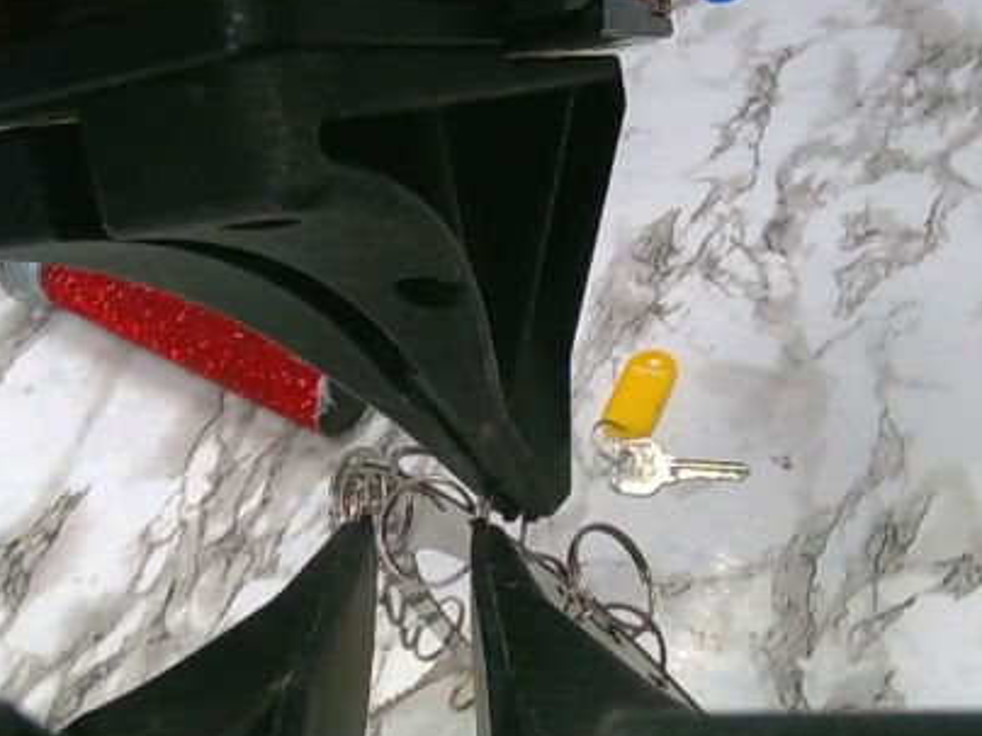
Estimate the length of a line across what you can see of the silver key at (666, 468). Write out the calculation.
Physical size ≈ 5.3 cm
Edges: (611, 468), (747, 468)
Size in pixels = 747 − 611 = 136 px
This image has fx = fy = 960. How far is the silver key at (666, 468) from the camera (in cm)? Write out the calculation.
Depth = focal length × physical size ÷ size in pixels = 960 × 5.3 ÷ 136 = 37.4 cm
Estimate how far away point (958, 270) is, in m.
0.410
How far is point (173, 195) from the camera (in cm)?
8.0
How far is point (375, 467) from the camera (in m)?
0.400
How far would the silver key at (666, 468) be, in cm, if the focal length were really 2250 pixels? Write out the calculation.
Depth = focal length × physical size ÷ size in pixels = 2250 × 5.3 ÷ 136 = 87.7 cm
